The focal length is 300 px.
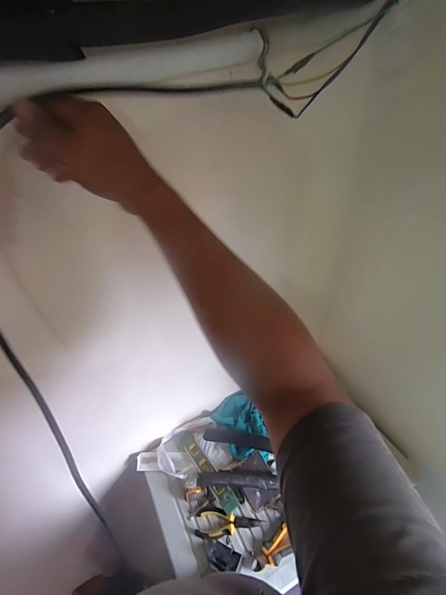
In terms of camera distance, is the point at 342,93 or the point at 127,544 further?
the point at 127,544

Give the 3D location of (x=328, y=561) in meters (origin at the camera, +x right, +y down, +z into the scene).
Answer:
(0.069, 0.171, 0.198)

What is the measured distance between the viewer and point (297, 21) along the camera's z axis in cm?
41.2

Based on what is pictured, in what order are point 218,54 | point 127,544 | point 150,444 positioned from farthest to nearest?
point 127,544 → point 150,444 → point 218,54

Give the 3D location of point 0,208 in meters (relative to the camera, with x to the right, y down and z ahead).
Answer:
(-0.288, -0.115, 0.394)

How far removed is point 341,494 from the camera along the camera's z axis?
0.215 meters

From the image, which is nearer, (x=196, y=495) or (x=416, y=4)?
(x=416, y=4)

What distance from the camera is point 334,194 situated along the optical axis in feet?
2.161

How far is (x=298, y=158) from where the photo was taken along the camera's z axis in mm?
632

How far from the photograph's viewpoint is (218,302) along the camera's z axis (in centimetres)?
31.3

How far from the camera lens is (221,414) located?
34.93 inches

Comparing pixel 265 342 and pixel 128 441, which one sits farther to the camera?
pixel 128 441

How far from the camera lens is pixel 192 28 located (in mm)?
353

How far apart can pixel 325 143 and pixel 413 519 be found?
0.615 metres

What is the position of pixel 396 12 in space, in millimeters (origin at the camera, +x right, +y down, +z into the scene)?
(260, -427, 457)

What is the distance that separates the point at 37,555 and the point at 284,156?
1.264 meters

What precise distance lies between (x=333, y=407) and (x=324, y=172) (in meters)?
0.533

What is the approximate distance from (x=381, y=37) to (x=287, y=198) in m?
0.291

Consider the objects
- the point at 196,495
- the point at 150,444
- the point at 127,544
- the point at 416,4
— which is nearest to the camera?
the point at 416,4

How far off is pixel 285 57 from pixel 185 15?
0.536 feet

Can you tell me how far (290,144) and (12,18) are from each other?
479 mm

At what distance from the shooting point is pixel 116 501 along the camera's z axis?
144.1 cm

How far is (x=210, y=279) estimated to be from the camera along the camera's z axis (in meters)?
0.310
